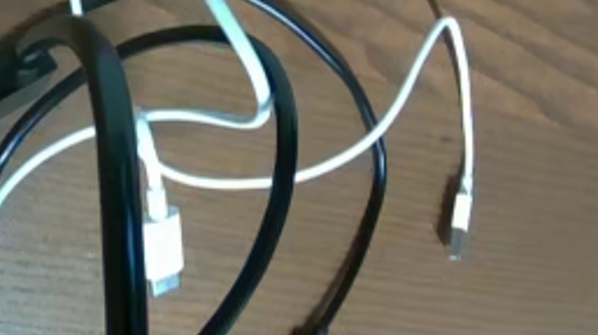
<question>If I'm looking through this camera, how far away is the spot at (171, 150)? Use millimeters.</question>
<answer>266 mm.</answer>
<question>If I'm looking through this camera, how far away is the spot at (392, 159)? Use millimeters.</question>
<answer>319 mm.</answer>
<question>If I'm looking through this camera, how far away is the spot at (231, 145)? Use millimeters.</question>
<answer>278 mm.</answer>
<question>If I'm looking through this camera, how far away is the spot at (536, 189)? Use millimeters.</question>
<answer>363 mm.</answer>
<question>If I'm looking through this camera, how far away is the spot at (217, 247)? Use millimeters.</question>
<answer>282 mm.</answer>
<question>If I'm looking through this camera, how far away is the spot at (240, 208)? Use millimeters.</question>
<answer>285 mm.</answer>
